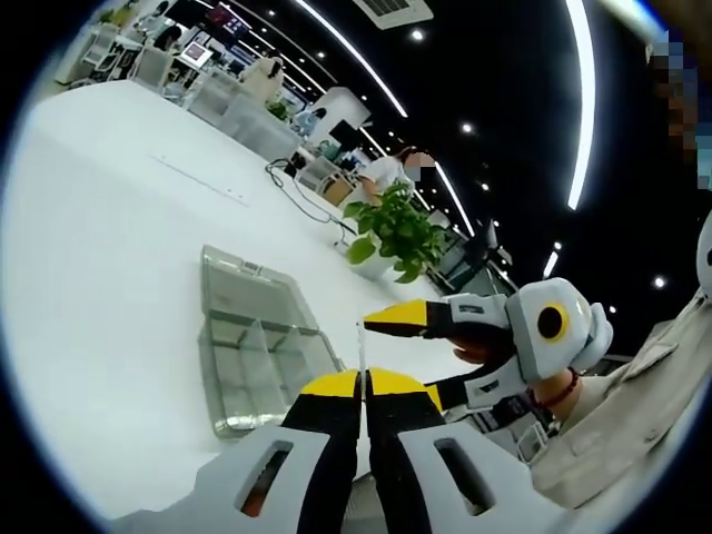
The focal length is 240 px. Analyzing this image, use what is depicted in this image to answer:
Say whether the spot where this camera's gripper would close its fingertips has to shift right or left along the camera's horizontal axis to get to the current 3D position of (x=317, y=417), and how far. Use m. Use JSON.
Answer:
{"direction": "left", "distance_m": 0.019}

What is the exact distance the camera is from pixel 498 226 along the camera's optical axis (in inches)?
193.60

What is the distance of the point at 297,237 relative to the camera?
0.611 meters

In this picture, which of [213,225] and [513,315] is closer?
[513,315]

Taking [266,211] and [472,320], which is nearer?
[472,320]

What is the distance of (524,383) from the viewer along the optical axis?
0.138 metres

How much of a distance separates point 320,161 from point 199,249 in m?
2.961

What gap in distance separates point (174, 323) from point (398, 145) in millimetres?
6492

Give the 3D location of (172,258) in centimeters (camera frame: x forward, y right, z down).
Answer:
(23.3, -24.6, -0.9)

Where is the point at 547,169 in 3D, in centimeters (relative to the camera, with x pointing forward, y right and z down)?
(248.4, 280.6, -145.2)

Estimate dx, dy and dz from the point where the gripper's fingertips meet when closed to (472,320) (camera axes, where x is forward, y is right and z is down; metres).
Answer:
(0.051, 0.083, -0.015)

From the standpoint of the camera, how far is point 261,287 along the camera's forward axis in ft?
1.024

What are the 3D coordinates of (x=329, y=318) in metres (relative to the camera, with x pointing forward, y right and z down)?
(0.436, -0.061, 0.100)

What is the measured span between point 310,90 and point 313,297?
648.2 centimetres

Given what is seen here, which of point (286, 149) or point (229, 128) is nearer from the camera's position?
point (229, 128)

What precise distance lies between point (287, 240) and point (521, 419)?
316.1cm

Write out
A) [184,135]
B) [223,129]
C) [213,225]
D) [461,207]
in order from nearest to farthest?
1. [213,225]
2. [184,135]
3. [223,129]
4. [461,207]

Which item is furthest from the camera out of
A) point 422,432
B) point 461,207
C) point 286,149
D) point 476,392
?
point 461,207

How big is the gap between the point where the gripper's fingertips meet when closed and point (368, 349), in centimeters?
35.4

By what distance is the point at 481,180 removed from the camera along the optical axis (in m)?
4.364

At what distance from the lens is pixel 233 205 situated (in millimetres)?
457

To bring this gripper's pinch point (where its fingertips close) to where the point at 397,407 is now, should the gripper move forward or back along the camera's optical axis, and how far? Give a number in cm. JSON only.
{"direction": "back", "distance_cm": 4.4}

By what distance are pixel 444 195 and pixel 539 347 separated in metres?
5.988

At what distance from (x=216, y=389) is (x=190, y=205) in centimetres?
34.6

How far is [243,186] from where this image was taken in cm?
57.3

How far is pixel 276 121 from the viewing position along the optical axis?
3.118 feet

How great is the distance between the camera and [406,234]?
2.271 ft
